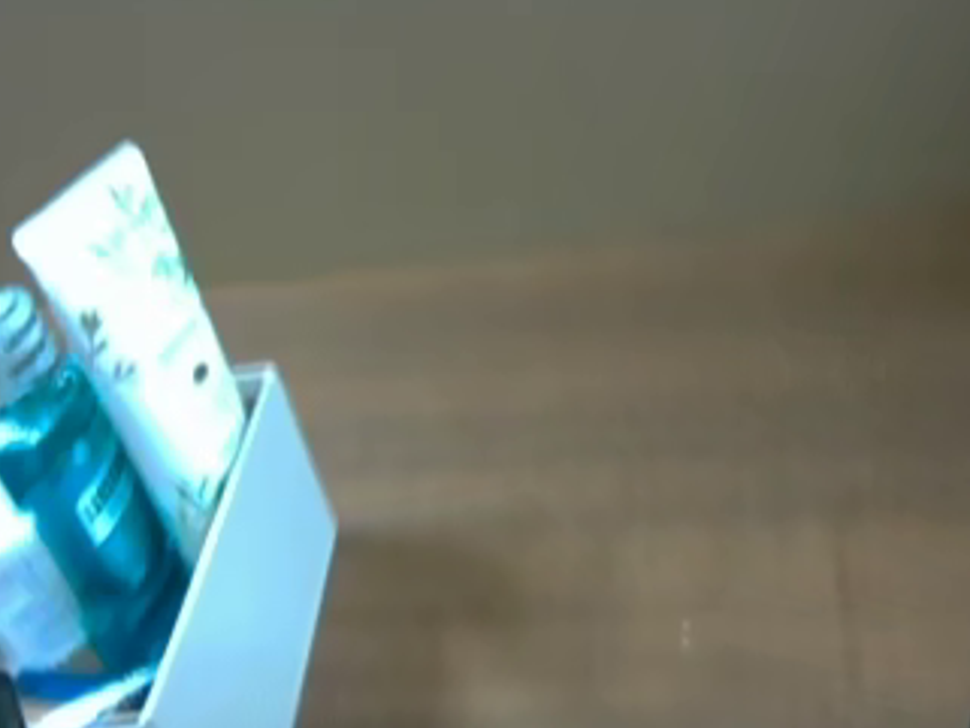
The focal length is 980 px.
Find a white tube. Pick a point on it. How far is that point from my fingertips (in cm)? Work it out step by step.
Where the fingertips would meet: at (521, 722), depth ≈ 9.5 cm
White tube: at (98, 249), depth ≈ 35.0 cm
Forward = object depth - fingertip depth = 35.0 - 9.5 = 25.5 cm
Right of the fingertips ≈ -15.2 cm
Down from the fingertips ≈ -7.5 cm
Distance = √(forward² + right² + down²) = √(25.5² + (-15.2)² + (-7.5)²) = 30.6 cm
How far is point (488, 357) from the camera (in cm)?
59.9
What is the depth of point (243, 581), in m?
0.37
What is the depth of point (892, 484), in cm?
45.5
